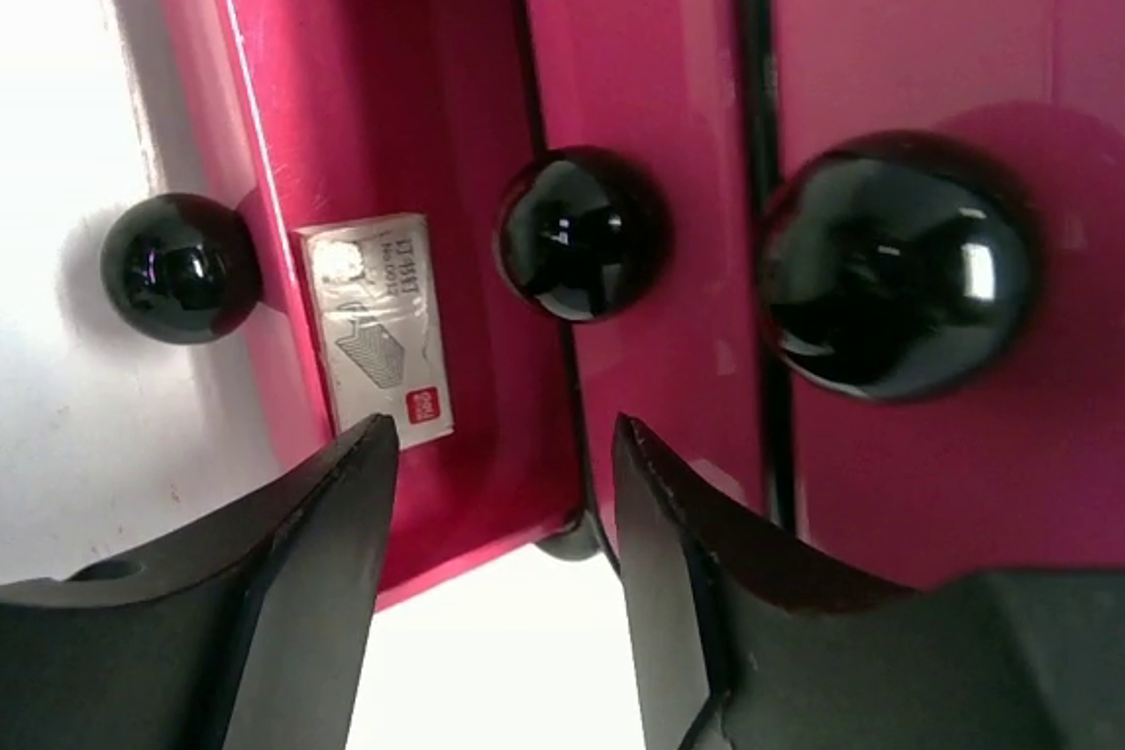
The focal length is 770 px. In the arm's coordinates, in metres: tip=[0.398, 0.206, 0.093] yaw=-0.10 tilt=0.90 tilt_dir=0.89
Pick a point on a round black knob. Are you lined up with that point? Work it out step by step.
Round black knob: pixel (898, 242)
Going straight down, the gripper lands at: (400, 388)
Gap right in the picture ≈ -0.003 m
Gap up in the picture ≈ 0.039 m
Picture right, in the arm's axes = (cos(yaw), sin(yaw)) = (cos(-0.10), sin(-0.10)) = (0.995, -0.100)
Picture up, in the arm's axes = (-sin(yaw), cos(yaw)) = (0.100, 0.995)
Move = gap right * picture right + gap up * picture up = -0.003 * (0.995, -0.100) + 0.039 * (0.100, 0.995) = (0.001, 0.039) m
Target = tip + move = (0.398, 0.206) + (0.001, 0.039) = (0.399, 0.245) m
Length of the move = sqrt(0.001^2 + 0.039^2) = 0.039 m
Lined up (within 0.02 m)? 0.039 >= 0.02, so no
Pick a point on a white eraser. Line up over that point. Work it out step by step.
White eraser: pixel (374, 301)
Going straight down, the gripper lands at: (400, 388)
Gap right in the picture ≈ -0.006 m
Gap up in the picture ≈ 0.021 m
Picture right, in the arm's axes = (cos(yaw), sin(yaw)) = (cos(-0.10), sin(-0.10)) = (0.995, -0.100)
Picture up, in the arm's axes = (-sin(yaw), cos(yaw)) = (0.100, 0.995)
Move = gap right * picture right + gap up * picture up = -0.006 * (0.995, -0.100) + 0.021 * (0.100, 0.995) = (-0.004, 0.021) m
Target = tip + move = (0.398, 0.206) + (-0.004, 0.021) = (0.394, 0.227) m
Length of the move = sqrt((-0.004)^2 + 0.021^2) = 0.021 m
Lined up already (within 0.02 m)? 0.021 >= 0.02, so no
